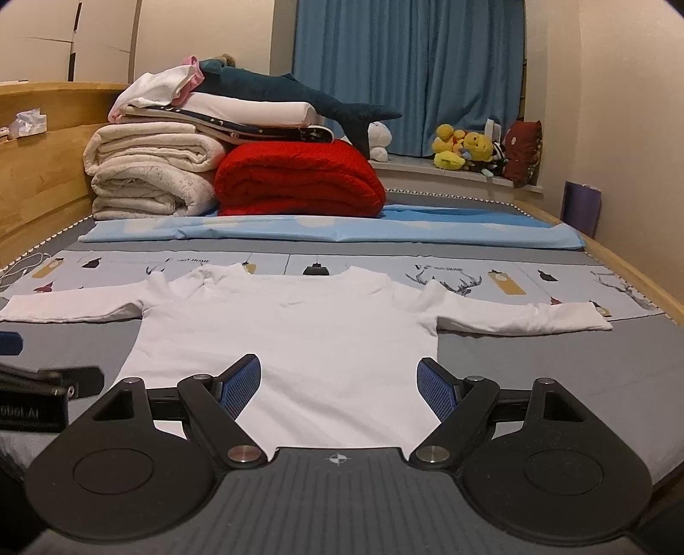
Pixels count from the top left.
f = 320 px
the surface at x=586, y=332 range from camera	513 millimeters
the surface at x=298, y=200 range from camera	1051 millimeters
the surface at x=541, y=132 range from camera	1310 millimeters
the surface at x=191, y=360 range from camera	420 millimeters
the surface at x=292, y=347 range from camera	467 millimeters
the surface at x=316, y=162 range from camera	967 millimeters
